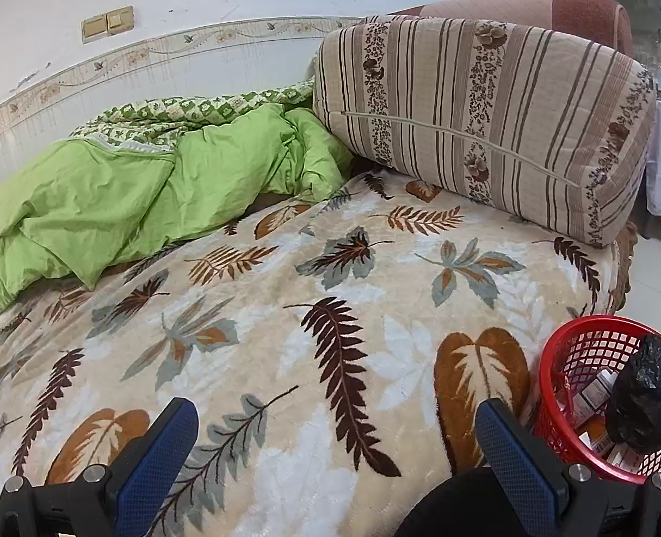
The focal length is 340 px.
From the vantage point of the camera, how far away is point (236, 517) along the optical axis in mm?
180

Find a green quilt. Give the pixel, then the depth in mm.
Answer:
[121,203], 603 mm

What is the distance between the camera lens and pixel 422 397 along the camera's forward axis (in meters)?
0.254

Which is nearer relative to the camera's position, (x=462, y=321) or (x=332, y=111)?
(x=462, y=321)

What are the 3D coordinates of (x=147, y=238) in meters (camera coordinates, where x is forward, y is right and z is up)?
(0.653, -0.399, 0.074)

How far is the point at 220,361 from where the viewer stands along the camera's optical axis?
333 mm

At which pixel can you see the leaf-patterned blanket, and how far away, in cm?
(283, 322), 37.7 cm

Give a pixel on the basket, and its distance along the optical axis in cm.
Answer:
(550, 355), 25.1 cm

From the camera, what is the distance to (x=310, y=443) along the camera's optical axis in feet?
0.759

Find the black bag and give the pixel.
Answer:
(643, 405)

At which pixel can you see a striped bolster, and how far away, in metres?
(480,121), 0.508 metres

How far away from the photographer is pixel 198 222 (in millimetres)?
692

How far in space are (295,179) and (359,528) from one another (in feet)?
2.559

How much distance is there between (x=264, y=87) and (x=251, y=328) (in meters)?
0.961

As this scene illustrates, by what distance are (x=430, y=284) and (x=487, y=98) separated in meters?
0.356

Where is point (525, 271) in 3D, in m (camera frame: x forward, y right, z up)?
(0.388, 0.256, 0.001)

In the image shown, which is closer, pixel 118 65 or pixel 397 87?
pixel 397 87

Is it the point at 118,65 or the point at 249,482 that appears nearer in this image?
the point at 249,482

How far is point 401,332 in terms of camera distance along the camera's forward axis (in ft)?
1.062

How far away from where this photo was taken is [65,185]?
1.745 ft

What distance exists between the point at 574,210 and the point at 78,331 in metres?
0.793

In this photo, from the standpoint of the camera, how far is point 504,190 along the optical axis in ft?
1.733
